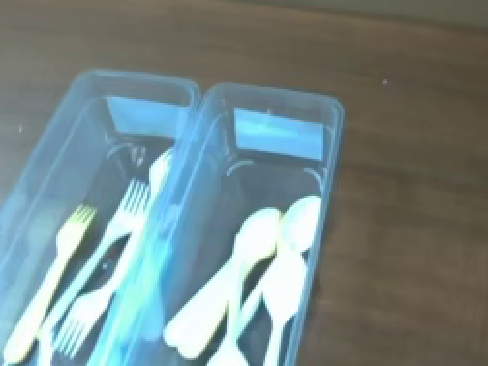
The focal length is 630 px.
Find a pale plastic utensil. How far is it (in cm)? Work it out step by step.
Position in the image: (196, 320)
Opposite edges: (178, 347), (278, 212)
Apparent size = sqrt((278 - 178)**2 + (347 - 212)**2) = 168 px
True size ~ 15.3 cm
Depth = focal length * true size / apparent size = 630 * 15.3 / 168 = 57.4 cm
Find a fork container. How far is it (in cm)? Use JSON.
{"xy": [122, 115], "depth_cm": 66.2}
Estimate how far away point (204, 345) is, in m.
0.529
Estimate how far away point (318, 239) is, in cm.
57.3
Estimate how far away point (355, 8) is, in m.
0.791
